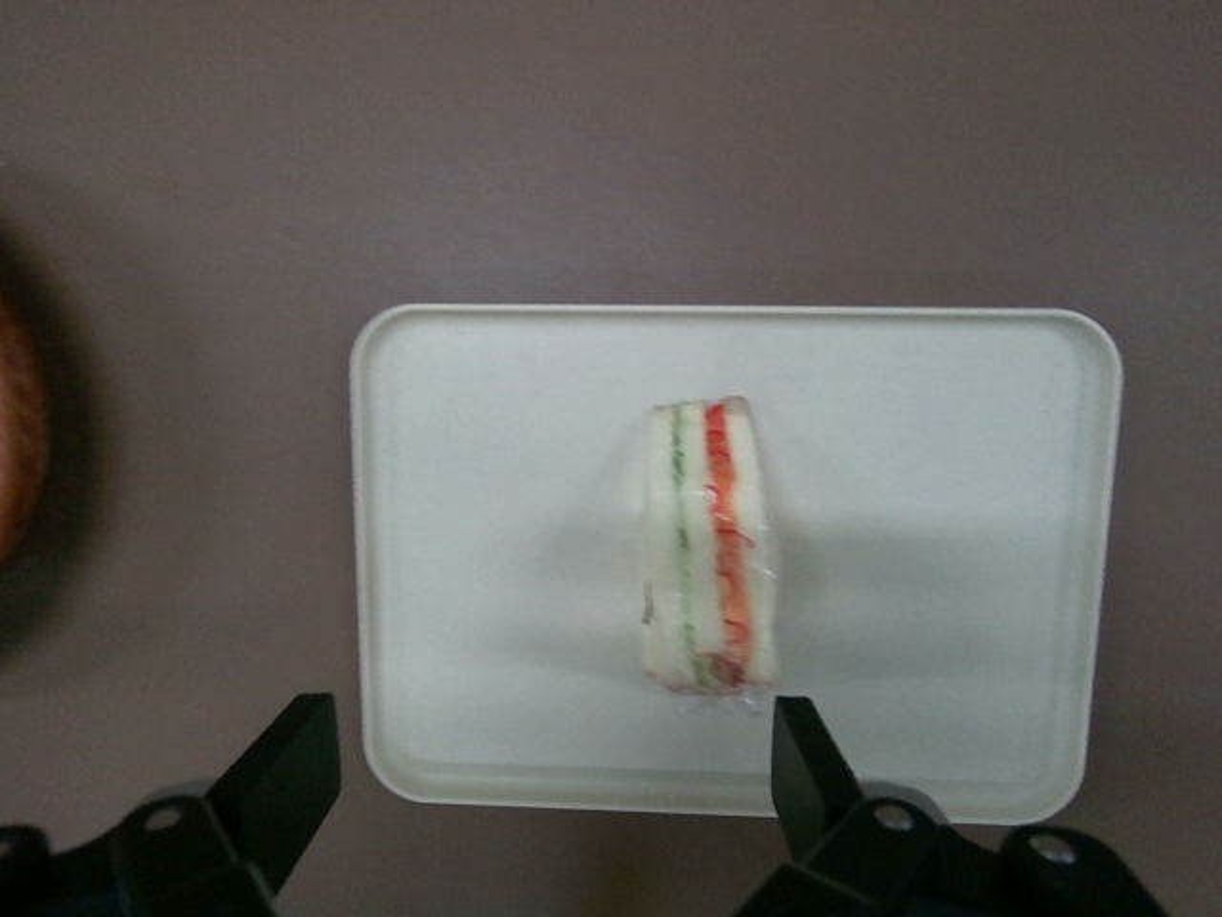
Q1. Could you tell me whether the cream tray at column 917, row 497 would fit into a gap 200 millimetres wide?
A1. nope

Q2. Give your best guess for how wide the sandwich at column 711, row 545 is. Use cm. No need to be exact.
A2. 6 centimetres

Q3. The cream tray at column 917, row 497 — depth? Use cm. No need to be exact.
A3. 37 centimetres

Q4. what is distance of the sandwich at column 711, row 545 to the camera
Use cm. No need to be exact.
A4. 32 centimetres

